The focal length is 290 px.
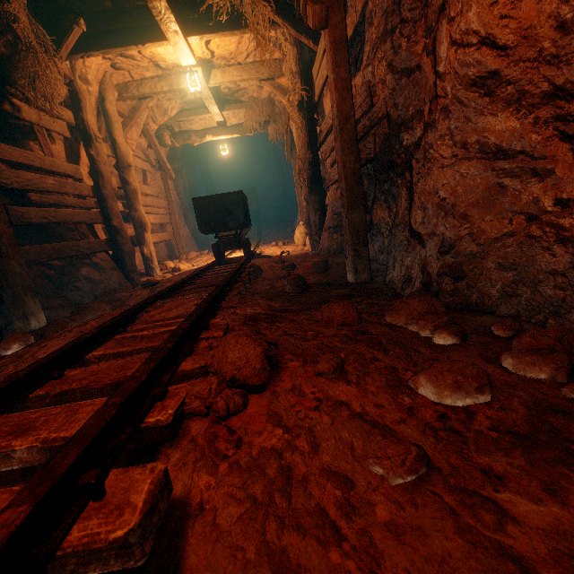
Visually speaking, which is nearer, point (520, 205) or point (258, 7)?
point (520, 205)

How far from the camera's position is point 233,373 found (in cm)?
129

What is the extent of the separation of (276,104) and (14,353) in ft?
27.8

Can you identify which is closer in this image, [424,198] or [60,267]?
[424,198]

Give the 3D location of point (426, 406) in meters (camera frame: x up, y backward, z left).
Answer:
(-0.51, -1.21, -0.59)

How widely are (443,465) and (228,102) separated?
10.2 m

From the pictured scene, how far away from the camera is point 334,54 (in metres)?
2.98

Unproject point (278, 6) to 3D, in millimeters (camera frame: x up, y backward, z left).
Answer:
(4356, -4461, 132)

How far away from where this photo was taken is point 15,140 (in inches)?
175

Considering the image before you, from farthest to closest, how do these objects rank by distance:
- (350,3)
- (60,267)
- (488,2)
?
(60,267)
(350,3)
(488,2)

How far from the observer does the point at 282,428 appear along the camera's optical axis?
1131 millimetres

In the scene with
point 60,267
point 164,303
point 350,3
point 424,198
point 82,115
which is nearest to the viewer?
point 424,198

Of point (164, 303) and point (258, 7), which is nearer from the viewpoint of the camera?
point (164, 303)

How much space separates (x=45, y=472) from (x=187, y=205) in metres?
13.1

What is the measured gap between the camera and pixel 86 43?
486cm

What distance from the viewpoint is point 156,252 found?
9.70m

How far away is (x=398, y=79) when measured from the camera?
107 inches

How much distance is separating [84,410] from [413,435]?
1311mm

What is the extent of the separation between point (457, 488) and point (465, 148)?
220 cm

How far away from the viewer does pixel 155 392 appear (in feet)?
3.73

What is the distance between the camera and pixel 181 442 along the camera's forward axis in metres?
1.09

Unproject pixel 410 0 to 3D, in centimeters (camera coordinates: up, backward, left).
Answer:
(237, -237, -102)

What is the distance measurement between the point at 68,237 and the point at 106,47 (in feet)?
10.8
